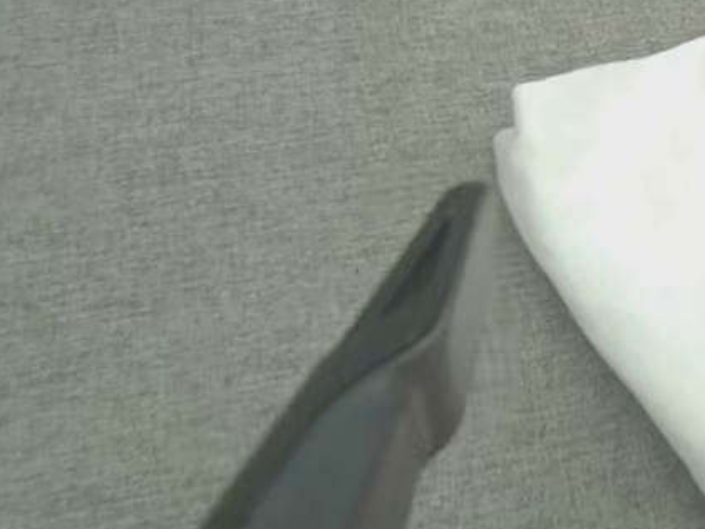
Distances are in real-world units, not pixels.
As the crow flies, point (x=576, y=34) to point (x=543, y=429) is 10.3 cm.
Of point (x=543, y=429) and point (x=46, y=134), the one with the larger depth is point (x=46, y=134).
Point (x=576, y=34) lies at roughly 20.6 cm from the camera.
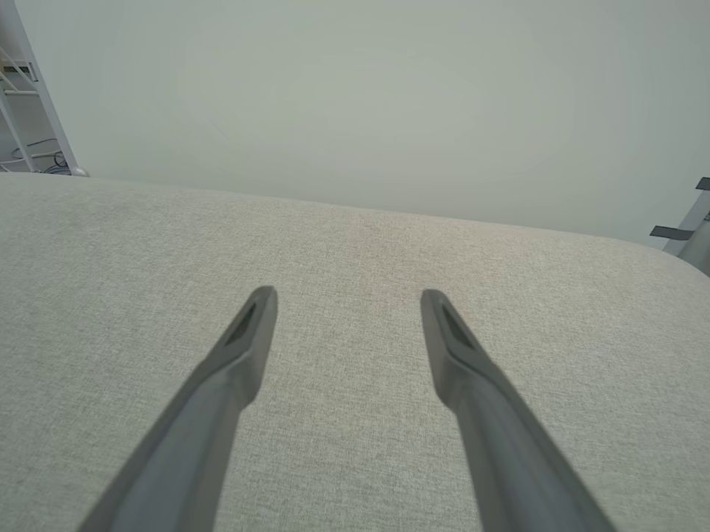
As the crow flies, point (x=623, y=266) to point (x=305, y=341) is 35.3 cm.
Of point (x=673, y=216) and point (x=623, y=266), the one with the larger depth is point (x=673, y=216).
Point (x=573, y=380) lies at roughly 26.5 cm from the camera.
